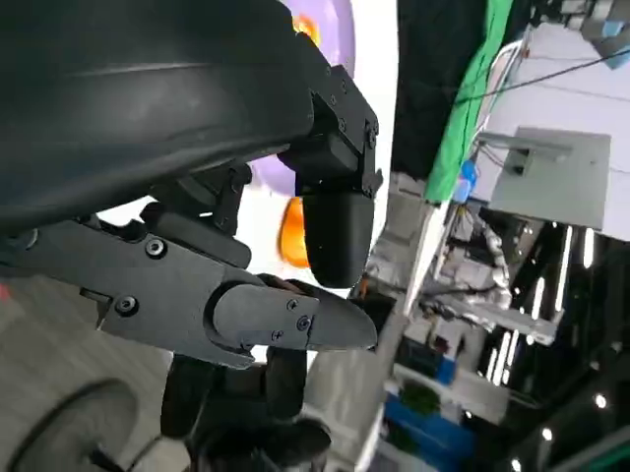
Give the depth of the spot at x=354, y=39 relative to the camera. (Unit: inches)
Approx. 15.5 inches.
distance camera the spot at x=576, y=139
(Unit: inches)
Approx. 52.4 inches.
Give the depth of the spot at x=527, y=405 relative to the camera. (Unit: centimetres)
Approx. 405.0 centimetres.
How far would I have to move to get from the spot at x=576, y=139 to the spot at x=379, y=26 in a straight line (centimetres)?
Approx. 116.8 centimetres.
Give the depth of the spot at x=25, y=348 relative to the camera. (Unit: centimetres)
Approx. 91.9 centimetres.
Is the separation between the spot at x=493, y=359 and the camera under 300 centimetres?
No.
